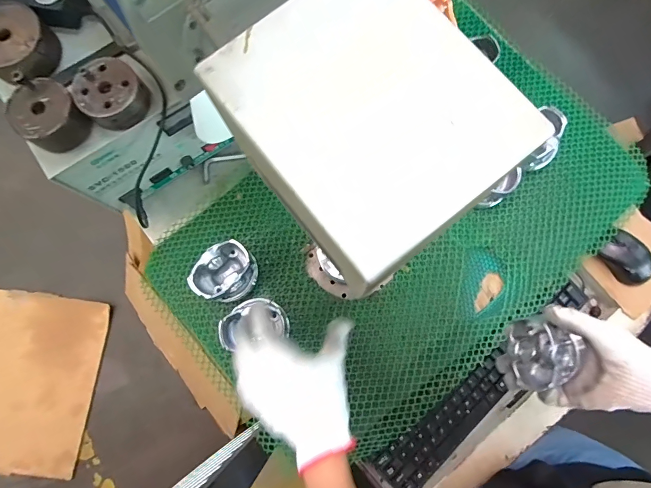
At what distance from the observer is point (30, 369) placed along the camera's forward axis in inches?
49.11

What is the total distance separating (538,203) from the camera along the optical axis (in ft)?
1.781

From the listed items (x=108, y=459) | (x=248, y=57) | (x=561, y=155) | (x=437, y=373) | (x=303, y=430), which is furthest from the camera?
(x=108, y=459)

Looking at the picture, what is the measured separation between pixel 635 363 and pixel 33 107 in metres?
0.680

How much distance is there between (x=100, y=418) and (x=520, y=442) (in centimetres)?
126.4

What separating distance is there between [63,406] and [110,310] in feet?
1.069

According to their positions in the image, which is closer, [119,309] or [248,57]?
[248,57]

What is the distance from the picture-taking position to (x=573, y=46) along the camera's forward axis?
1411mm

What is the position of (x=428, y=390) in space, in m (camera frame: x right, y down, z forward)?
(0.140, 0.199, 0.491)

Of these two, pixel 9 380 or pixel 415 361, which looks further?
pixel 9 380

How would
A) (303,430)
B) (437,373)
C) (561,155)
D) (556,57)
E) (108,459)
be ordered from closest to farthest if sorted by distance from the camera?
(303,430)
(437,373)
(561,155)
(108,459)
(556,57)

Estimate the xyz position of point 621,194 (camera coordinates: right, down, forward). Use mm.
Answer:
(444, -74, 544)

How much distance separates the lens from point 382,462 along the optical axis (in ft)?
1.801

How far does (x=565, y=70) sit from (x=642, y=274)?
4.014ft

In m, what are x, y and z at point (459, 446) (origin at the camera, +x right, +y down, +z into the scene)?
(0.210, 0.318, 0.563)

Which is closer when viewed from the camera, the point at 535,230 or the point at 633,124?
the point at 535,230

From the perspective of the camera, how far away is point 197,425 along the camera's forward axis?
135.5cm

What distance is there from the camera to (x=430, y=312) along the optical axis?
51.0 centimetres

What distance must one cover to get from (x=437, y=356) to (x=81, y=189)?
51.1 centimetres

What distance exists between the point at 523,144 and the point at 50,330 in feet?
5.059

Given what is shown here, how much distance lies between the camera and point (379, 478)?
550 millimetres

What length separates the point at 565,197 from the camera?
1.781 ft

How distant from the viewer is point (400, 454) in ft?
1.804
